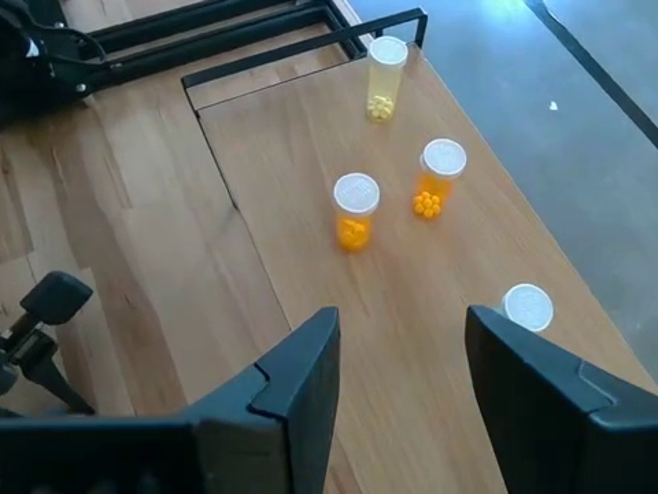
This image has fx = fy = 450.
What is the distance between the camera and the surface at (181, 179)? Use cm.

49.9 centimeters

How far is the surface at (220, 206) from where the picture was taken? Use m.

0.485 meters

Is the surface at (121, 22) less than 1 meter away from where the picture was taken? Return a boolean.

true

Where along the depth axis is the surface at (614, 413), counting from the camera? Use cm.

5.5 centimeters

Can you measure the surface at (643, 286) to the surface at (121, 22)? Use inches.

59.4 inches

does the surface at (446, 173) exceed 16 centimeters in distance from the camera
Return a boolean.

true

